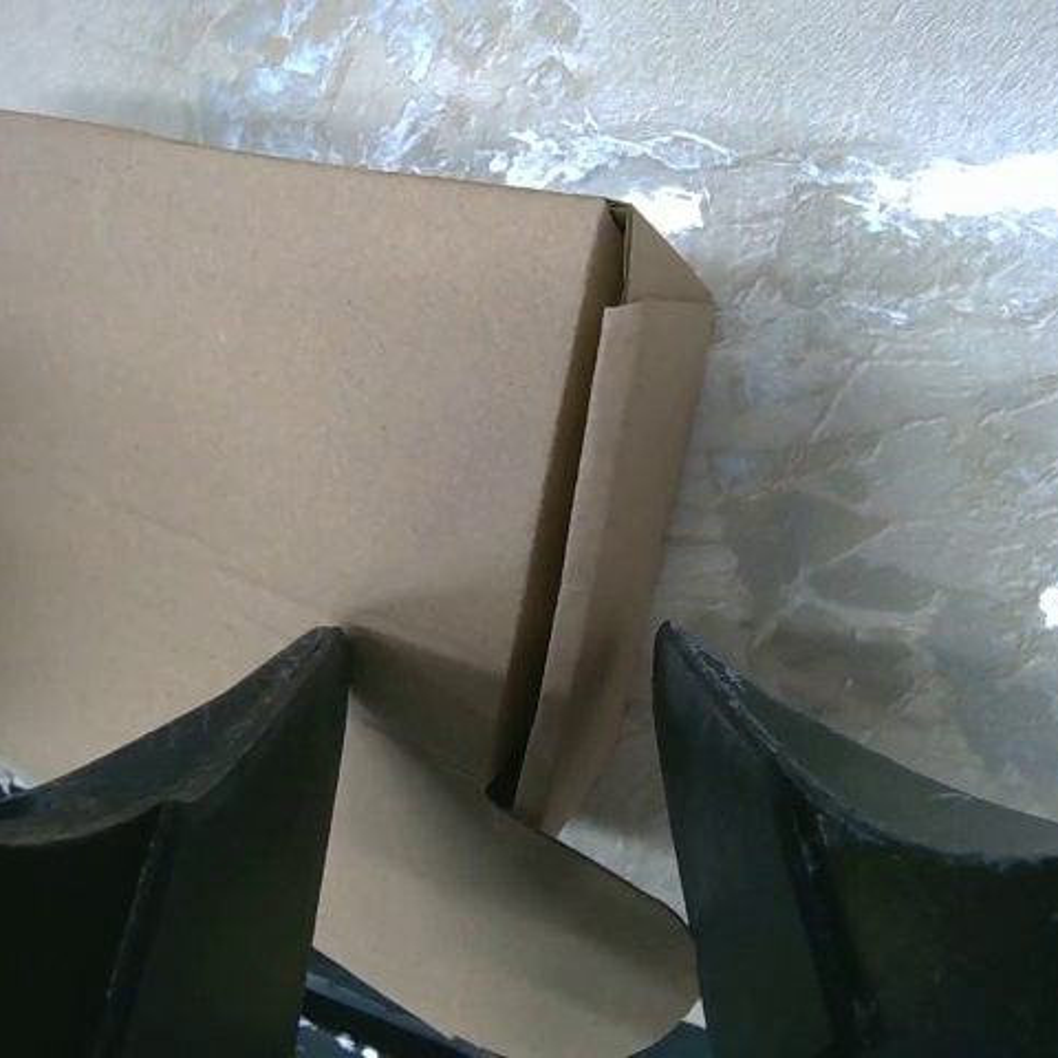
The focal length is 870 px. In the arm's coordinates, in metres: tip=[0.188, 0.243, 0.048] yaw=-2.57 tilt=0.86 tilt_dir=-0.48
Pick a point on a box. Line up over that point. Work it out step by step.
Box: pixel (267, 397)
Going straight down, the gripper lands at: (500, 646)
Error right in the picture ~ -0.034 m
Error up in the picture ~ 0.042 m
Picture right, in the arm's axes = (cos(yaw), sin(yaw)) = (cos(-2.57), sin(-2.57)) = (-0.841, -0.541)
Picture up, in the arm's axes = (-sin(yaw), cos(yaw)) = (0.541, -0.841)
Move = error right * picture right + error up * picture up = -0.034 * (-0.841, -0.541) + 0.042 * (0.541, -0.841) = (0.051, -0.017) m
New position = tip + move = (0.188, 0.243) + (0.051, -0.017) = (0.239, 0.226) m
Length of the move = sqrt(0.051**2 + (-0.017)**2) = 0.054 m
Lined up already (within 0.02 m)? 0.054 >= 0.02, so no
